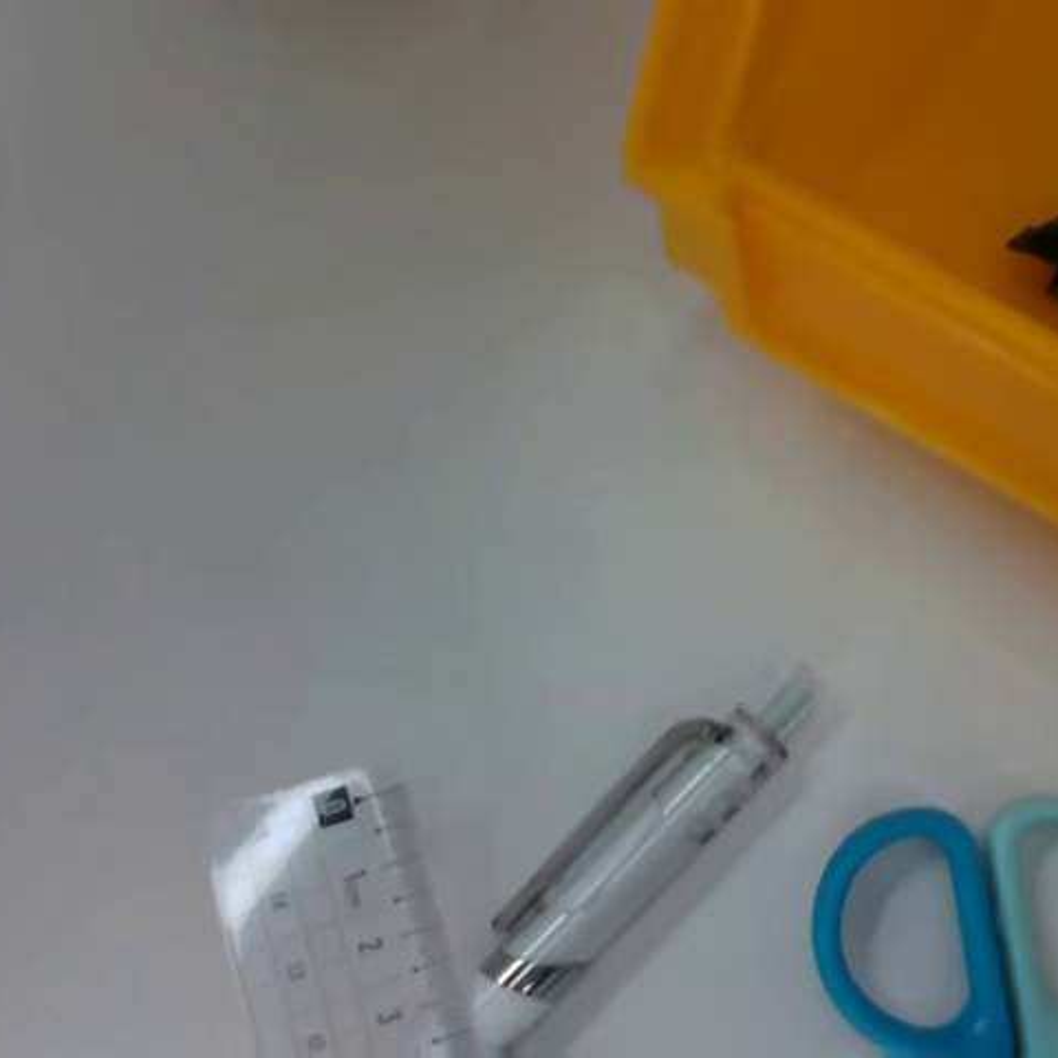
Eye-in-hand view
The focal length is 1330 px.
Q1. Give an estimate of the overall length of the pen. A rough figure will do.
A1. It measures roughly 7 centimeters.

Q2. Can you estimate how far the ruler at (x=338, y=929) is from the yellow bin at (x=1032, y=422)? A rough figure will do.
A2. I'd say 12 centimeters.

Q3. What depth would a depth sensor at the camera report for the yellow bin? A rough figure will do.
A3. 17 centimeters or so.

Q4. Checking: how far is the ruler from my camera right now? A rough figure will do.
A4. Looks like 20 centimeters.

